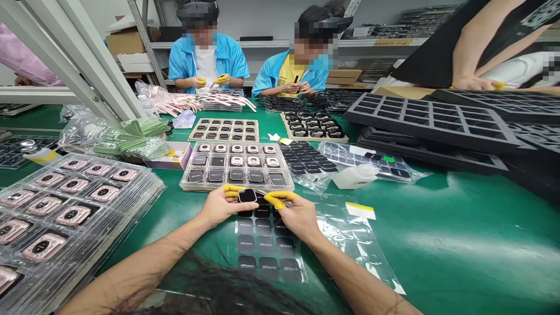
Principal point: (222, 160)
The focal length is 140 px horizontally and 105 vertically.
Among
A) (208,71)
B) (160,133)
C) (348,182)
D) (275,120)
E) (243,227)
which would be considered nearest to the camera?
(243,227)

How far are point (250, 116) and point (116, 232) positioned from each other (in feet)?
2.62

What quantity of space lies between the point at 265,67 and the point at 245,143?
867 millimetres

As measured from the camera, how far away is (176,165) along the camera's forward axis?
0.46m

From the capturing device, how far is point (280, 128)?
66.5cm

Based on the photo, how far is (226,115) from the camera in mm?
809

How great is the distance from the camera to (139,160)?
506 millimetres

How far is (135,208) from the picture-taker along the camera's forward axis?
12.47 inches

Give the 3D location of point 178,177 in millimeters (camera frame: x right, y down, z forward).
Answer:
(-140, 72, 447)

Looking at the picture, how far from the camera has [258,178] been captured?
0.38 metres

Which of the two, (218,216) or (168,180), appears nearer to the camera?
(218,216)

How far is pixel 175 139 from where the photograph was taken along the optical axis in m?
0.61

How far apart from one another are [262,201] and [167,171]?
31.7 centimetres

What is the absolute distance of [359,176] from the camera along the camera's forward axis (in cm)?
35.9

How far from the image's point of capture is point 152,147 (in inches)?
16.84

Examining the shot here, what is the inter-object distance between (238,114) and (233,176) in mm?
573

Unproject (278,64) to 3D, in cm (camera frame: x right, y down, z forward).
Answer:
(36.4, -82.0, 90.1)

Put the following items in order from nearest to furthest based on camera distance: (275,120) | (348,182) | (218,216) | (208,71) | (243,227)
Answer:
(218,216)
(243,227)
(348,182)
(275,120)
(208,71)

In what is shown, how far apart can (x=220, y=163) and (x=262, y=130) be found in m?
0.36

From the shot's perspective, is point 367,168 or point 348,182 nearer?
point 367,168

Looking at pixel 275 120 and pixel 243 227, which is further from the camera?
pixel 275 120

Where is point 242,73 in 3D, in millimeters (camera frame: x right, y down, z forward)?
(140, -790, 961)

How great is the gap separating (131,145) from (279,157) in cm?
45.7
